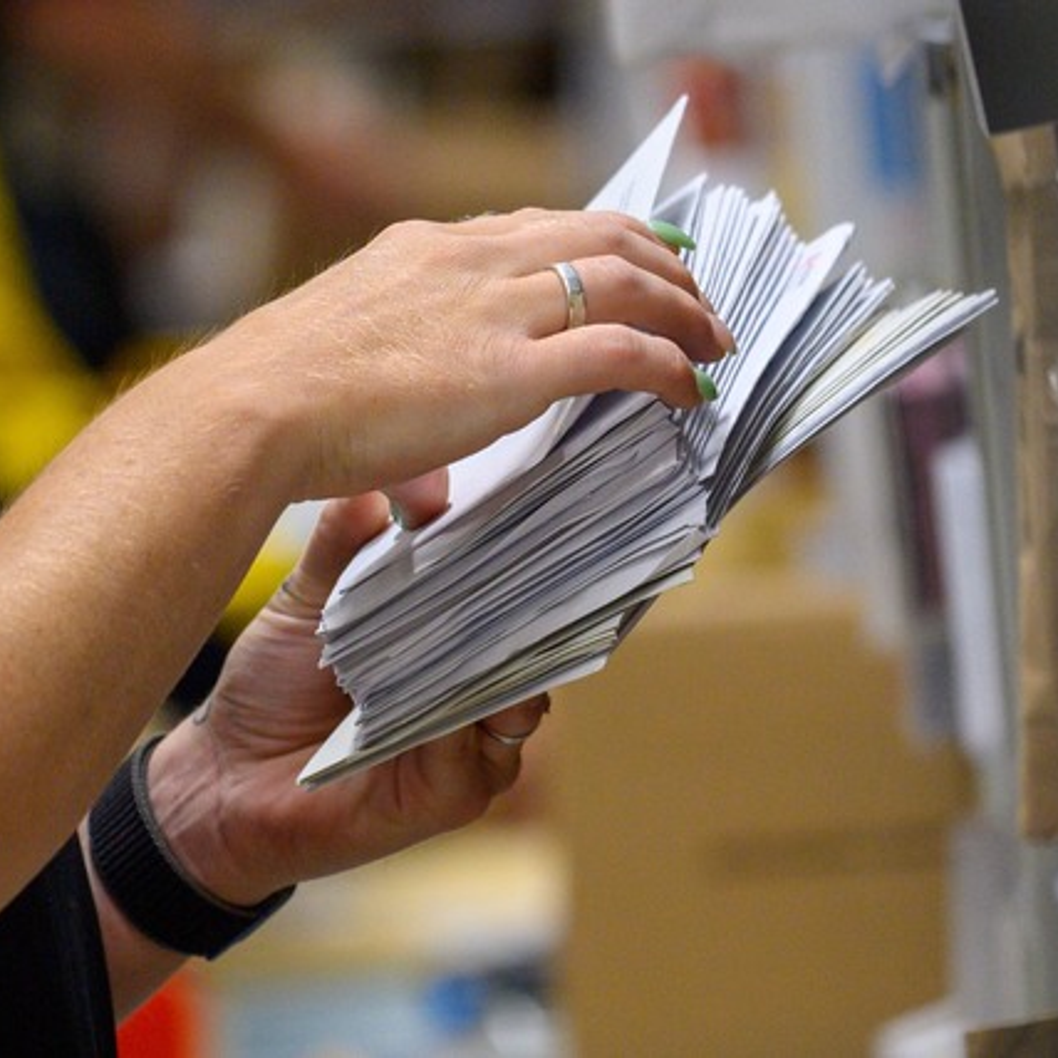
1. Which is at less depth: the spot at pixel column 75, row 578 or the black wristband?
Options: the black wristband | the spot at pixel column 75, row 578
the spot at pixel column 75, row 578
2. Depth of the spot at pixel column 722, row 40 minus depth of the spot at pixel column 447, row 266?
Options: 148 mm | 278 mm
278 mm
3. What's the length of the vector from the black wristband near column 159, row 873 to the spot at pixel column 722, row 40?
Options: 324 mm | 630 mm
324 mm
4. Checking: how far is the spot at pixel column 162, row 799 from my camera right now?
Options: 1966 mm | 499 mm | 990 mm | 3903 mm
990 mm
